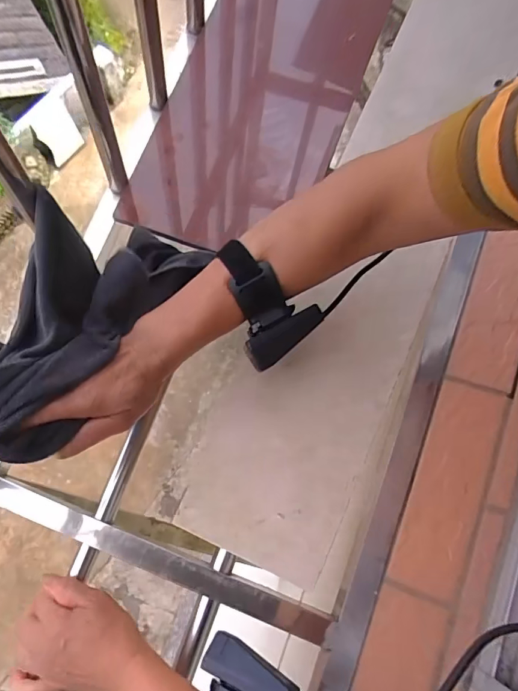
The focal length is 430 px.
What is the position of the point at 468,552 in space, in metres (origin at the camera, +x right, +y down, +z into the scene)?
(0.183, 0.188, 0.402)

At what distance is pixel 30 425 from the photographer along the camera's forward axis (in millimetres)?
289

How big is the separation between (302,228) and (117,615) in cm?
35.0

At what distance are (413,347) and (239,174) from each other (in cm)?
87.4

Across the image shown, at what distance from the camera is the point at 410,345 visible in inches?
17.99

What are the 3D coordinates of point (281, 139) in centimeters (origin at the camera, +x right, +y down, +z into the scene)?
(4.0, -48.8, 113.6)

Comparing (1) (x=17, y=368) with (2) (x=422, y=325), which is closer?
(1) (x=17, y=368)

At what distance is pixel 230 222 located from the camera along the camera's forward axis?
1.31 m

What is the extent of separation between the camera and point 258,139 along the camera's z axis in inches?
43.75

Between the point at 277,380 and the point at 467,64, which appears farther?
the point at 467,64

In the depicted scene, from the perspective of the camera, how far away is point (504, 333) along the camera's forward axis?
1.571 ft

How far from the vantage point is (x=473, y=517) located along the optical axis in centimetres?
41.1

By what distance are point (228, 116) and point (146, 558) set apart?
3.017 ft

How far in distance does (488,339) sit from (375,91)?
294 millimetres

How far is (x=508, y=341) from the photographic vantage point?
476 mm

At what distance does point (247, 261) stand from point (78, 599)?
1.060 ft

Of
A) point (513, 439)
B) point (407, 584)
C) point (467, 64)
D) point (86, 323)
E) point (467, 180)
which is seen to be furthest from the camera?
point (467, 64)

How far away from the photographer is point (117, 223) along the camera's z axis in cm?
47.5

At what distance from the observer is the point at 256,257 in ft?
1.16

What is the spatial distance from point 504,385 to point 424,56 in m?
0.38

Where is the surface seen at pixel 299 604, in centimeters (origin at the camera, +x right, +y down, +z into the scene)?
(3.5, 23.8, 38.2)

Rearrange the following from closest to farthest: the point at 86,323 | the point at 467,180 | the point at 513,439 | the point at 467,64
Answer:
the point at 467,180 → the point at 86,323 → the point at 513,439 → the point at 467,64

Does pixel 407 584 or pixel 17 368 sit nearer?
pixel 17 368
